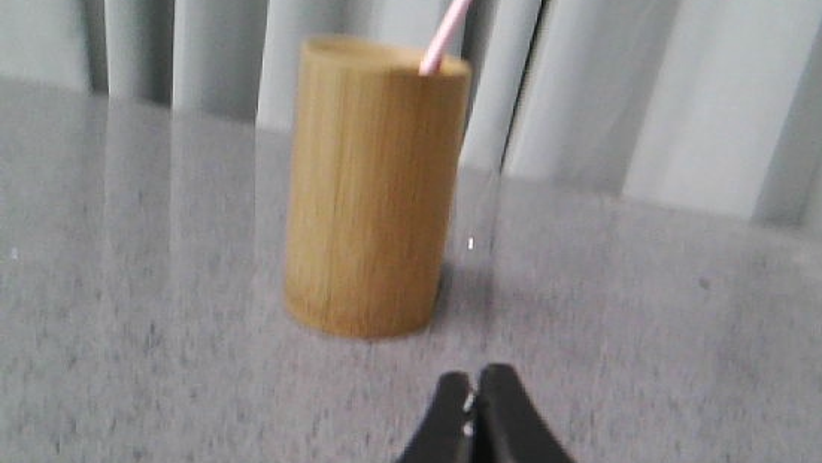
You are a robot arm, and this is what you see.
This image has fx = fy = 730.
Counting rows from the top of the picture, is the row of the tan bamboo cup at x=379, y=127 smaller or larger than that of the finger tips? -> Smaller
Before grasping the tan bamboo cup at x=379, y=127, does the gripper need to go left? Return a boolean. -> True
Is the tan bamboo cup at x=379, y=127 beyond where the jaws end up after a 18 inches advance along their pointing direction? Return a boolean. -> False
